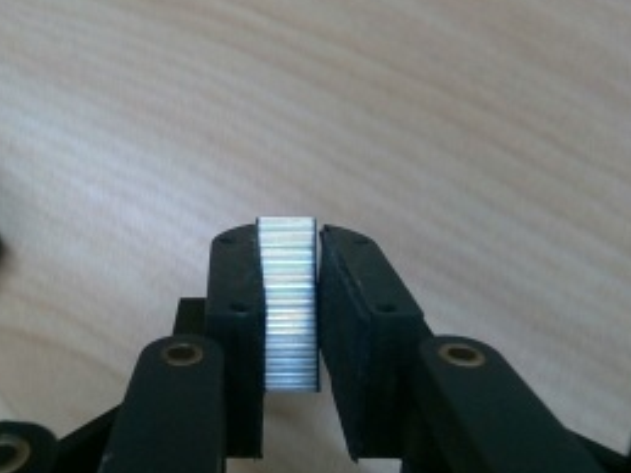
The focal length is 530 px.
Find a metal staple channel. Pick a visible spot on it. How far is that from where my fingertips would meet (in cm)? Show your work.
Where the fingertips would meet: at (284, 267), depth ≈ 11.2 cm
Metal staple channel: at (283, 232), depth ≈ 10.6 cm
Ahead = object depth − fingertip depth = 10.6 − 11.2 = -0.6 cm
Right of the fingertips ≈ -0.1 cm
Down from the fingertips ≈ -0.7 cm
Distance = √(ahead² + right² + down²) = √((-0.6)² + (-0.1)² + (-0.7)²) = 0.9 cm
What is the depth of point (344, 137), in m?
0.146
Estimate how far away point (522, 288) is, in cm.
13.0
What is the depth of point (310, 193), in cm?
14.0
